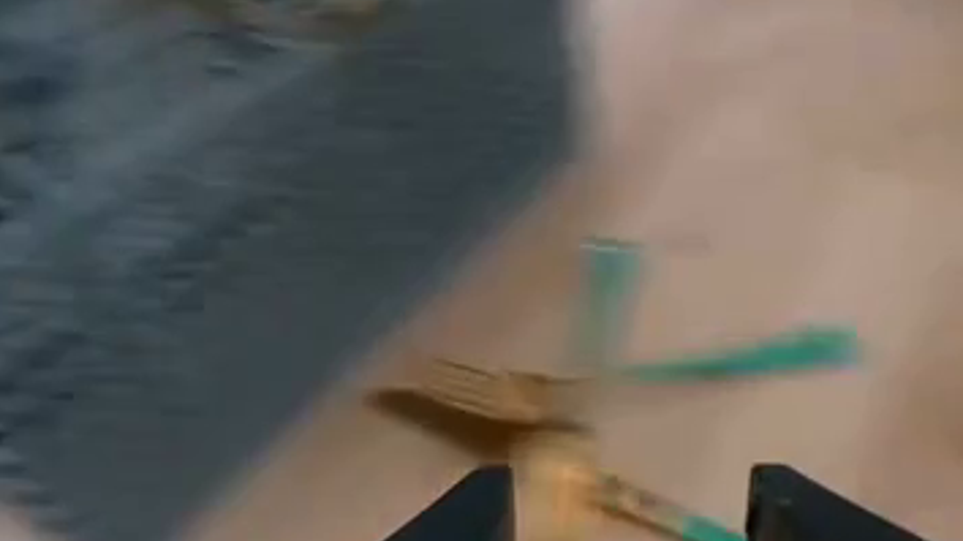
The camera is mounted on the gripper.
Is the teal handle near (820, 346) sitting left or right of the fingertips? right
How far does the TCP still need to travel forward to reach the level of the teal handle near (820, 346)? approximately 22.4 centimeters
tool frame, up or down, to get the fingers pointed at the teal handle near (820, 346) down
